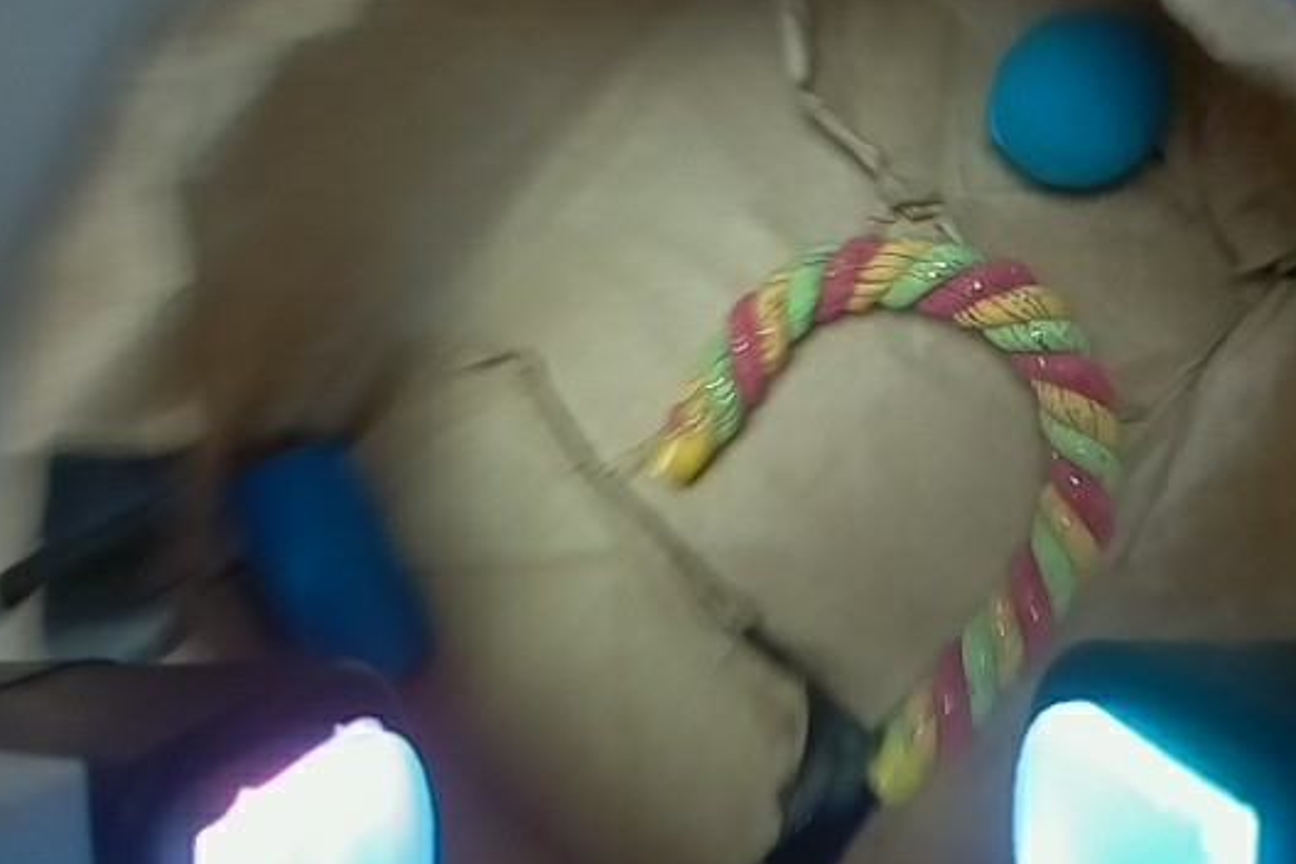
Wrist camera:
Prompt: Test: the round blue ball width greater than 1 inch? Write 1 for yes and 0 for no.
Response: 1

